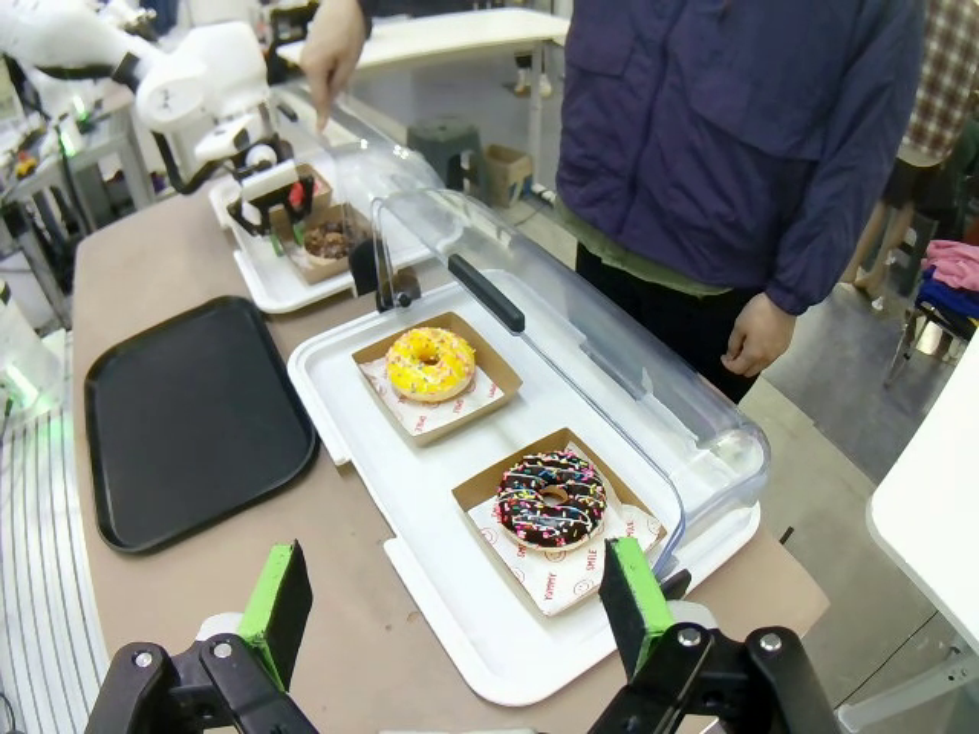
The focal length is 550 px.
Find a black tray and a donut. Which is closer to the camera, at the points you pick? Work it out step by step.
Black tray: at (199, 421), depth ≈ 57.0 cm
Donut: at (559, 474), depth ≈ 46.9 cm
Compare the depths: 46.9 < 57.0
Closer: donut
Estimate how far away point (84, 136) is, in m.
1.39
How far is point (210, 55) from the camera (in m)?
0.55
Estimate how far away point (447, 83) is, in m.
2.75
